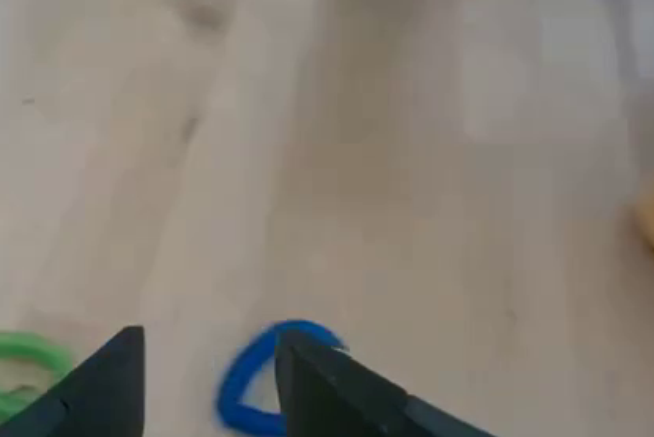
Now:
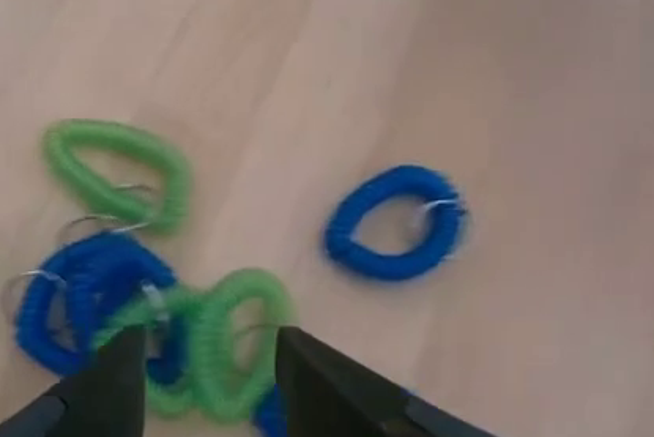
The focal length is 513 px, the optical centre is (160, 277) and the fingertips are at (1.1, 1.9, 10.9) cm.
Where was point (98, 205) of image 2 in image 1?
out of view
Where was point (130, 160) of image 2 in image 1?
[15, 363]
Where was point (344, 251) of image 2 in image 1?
[238, 417]
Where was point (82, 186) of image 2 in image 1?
out of view
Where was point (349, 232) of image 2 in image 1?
[240, 398]
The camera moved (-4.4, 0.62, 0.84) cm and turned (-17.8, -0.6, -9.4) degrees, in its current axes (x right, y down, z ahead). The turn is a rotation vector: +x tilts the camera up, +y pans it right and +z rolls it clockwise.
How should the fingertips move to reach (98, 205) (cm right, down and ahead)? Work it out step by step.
Same point in image 1: out of view, so can't triangulate
Depth by eye ≈ 19.0 cm
Right of the camera = (x - centre x) · depth / focal length = (98 - 160) · 19.0 / 513 = -2.3 cm
Down from the camera = (y - centre y) · depth / focal length = (205 - 277) · 19.0 / 513 = -2.7 cm
From the fingertips = (right, down, depth) - fingertips = (-2.3, -2.7, 19.0) - (1.1, 1.9, 10.9) = (-3.4, -4.6, 8.1) cm
Between the fingers? no
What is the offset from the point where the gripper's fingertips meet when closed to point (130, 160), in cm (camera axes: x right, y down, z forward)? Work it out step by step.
Same point in image 1: (15, 363)
Lens distortion: small
With the camera's turn undone = (15, 363) rotated by (17.8, 0.6, 9.4) degrees = (21, 178)
Shift in x = 21 - 130 = -109 px
Pixels from centre = 21 - 160 = -139 px
Depth = (focal length · move right - pixels from centre · move ahead) / shift = (513 · (-4.4) - (-139) · 0.84) / (-109) = (-2257.2 - (-116.76)) / (-109) = -2140.44 / (-109) = 19.6 cm
Right of the camera = (x - centre x) · depth / focal length = (130 - 160) · 19.6 / 513 = -1.1 cm
Down from the camera = (y - centre y) · depth / focal length = (160 - 277) · 19.6 / 513 = -4.5 cm
From the fingertips = (right, down, depth) - fingertips = (-1.1, -4.5, 19.6) - (1.1, 1.9, 10.9) = (-2.2, -6.4, 8.7) cm
Between the fingers? no
